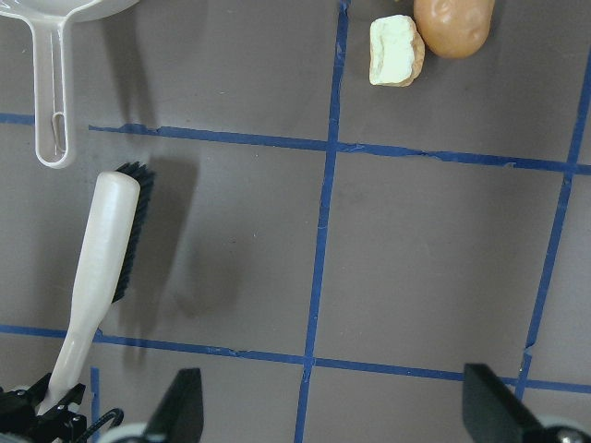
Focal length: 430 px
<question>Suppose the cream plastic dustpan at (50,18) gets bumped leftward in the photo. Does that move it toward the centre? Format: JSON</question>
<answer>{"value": "no"}</answer>
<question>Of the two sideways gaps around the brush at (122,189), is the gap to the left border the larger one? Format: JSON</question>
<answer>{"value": "no"}</answer>
